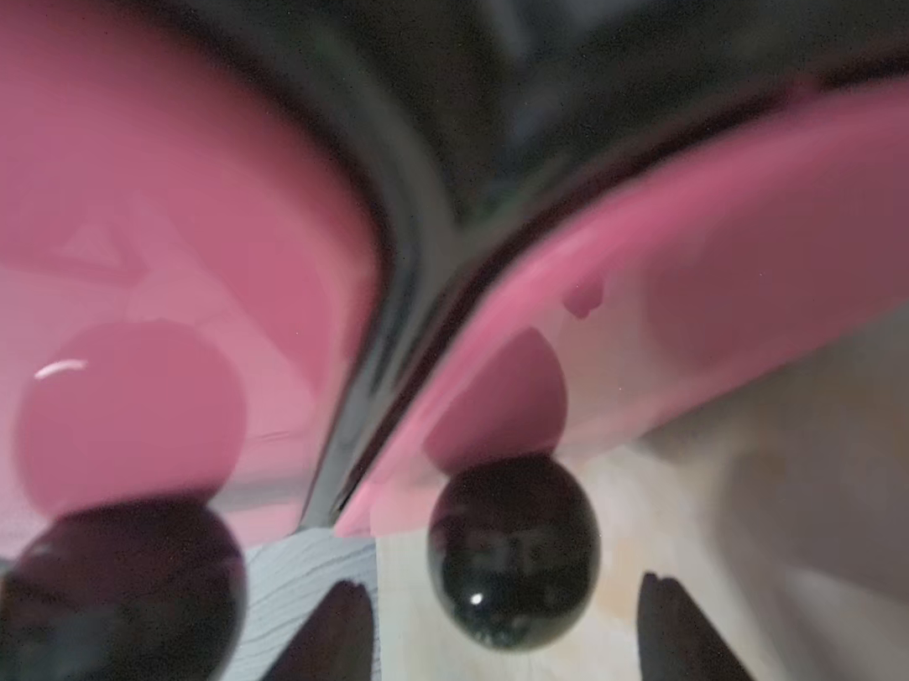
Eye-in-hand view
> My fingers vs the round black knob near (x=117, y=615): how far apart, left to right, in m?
left 0.044
